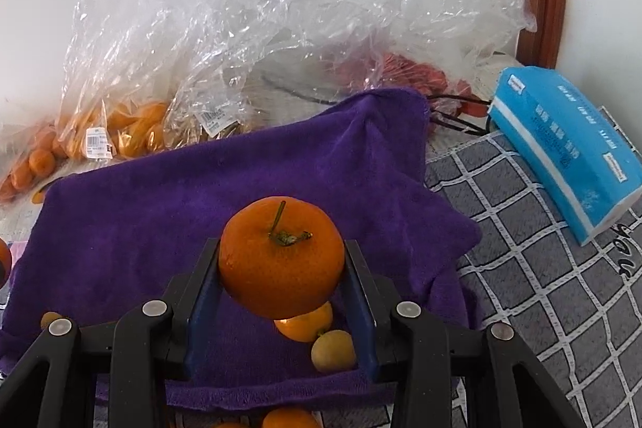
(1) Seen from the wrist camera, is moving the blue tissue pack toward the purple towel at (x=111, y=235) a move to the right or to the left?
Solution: Left
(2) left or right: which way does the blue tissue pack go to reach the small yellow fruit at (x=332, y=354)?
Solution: Left
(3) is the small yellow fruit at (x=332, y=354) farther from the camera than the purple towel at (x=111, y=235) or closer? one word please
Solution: Closer
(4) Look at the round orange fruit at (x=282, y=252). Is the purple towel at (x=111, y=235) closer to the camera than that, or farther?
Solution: Farther
